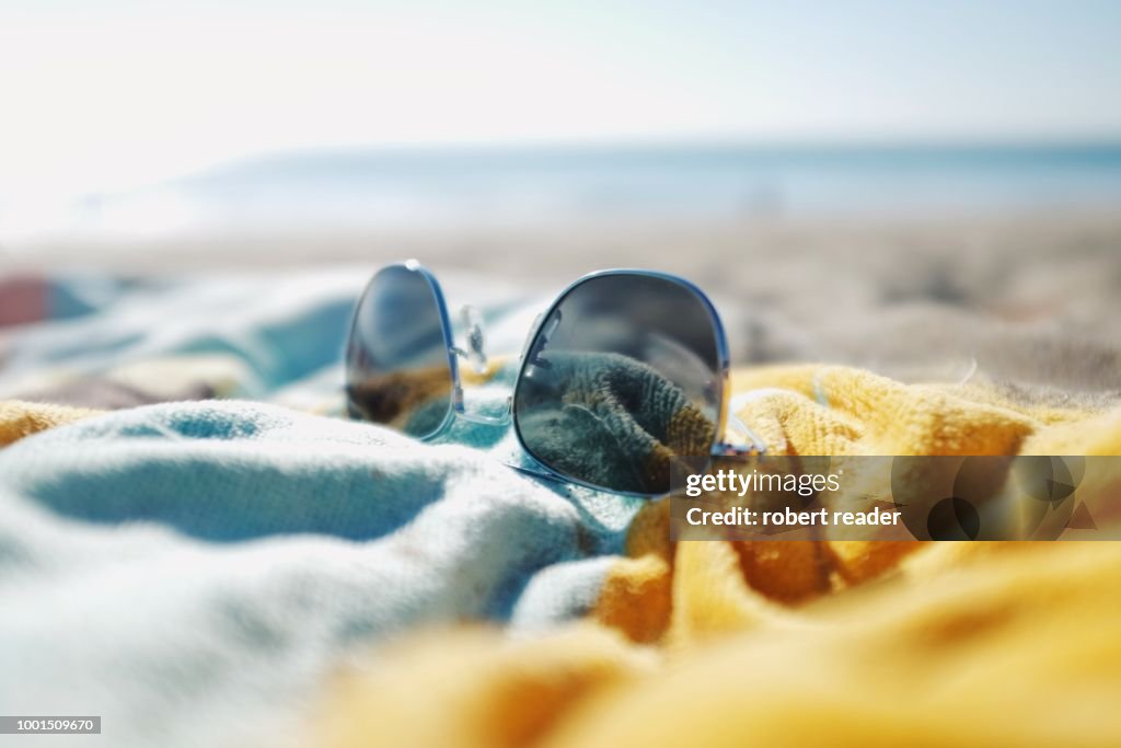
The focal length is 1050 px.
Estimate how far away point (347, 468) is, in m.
0.245
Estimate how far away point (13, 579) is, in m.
0.207
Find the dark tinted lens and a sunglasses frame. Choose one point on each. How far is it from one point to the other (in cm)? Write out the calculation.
Dark tinted lens: pixel (622, 382), depth ≈ 28.7 cm
Sunglasses frame: pixel (522, 361), depth ≈ 30.1 cm
Offset across the image ≈ 2.8 cm
Depth offset = 30.1 - 28.7 = 1.4 cm
Total distance = sqrt(offset across the image^2 + depth offset^2) = sqrt(2.8^2 + 1.4^2) = 3.1 cm
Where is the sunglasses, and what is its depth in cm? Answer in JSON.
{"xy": [567, 378], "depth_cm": 29.5}
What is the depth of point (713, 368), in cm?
27.7
